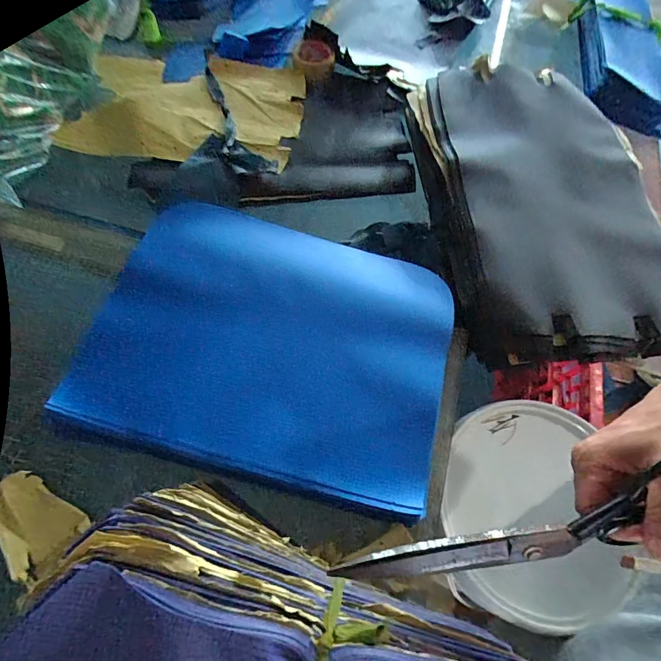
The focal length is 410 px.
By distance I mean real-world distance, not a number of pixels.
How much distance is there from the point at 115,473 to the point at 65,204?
1.726 ft

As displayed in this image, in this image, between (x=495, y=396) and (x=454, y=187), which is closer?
(x=454, y=187)

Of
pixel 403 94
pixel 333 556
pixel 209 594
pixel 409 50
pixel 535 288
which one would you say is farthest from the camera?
pixel 409 50

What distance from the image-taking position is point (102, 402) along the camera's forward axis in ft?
1.687

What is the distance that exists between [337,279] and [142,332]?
0.296m

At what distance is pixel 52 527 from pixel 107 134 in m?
0.694

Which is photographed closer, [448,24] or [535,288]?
[535,288]

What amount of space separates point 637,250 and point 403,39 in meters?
0.751

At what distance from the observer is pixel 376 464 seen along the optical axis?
1.658 feet

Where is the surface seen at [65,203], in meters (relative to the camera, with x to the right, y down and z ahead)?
(-0.488, -0.234, 0.747)

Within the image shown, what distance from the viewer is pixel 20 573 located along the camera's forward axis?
0.447m

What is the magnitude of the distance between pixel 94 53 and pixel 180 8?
0.373m

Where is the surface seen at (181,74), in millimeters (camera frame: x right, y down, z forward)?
(-356, -614, 972)

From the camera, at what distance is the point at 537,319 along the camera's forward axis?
63.2 centimetres

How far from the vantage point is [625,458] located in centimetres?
31.2

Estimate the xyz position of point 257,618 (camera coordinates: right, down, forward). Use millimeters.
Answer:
(-56, 220, 310)

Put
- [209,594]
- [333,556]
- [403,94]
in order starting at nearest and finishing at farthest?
[209,594], [333,556], [403,94]

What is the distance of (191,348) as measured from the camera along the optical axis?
0.583 meters

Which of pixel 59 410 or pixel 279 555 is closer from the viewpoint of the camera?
pixel 279 555

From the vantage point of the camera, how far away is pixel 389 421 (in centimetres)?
54.0

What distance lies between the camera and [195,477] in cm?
49.7

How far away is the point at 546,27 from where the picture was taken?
1041mm

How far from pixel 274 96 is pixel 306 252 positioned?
1.444 feet
